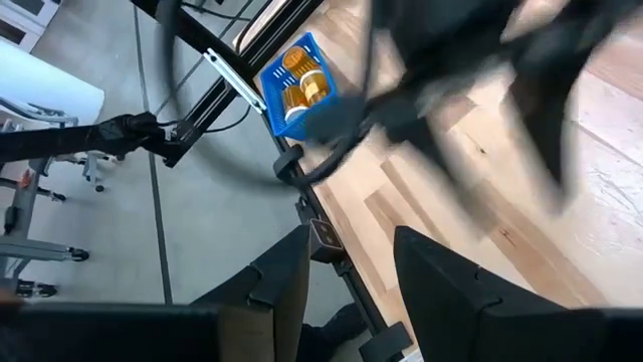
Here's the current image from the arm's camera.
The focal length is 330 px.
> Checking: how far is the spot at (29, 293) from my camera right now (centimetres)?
305.5 centimetres
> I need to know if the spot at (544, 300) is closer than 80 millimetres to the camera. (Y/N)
Y
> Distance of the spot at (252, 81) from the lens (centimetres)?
69.2 centimetres
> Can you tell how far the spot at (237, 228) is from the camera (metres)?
2.031 metres
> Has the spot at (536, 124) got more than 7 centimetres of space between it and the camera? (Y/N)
Y
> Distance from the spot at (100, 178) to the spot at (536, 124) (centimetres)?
446.4 centimetres
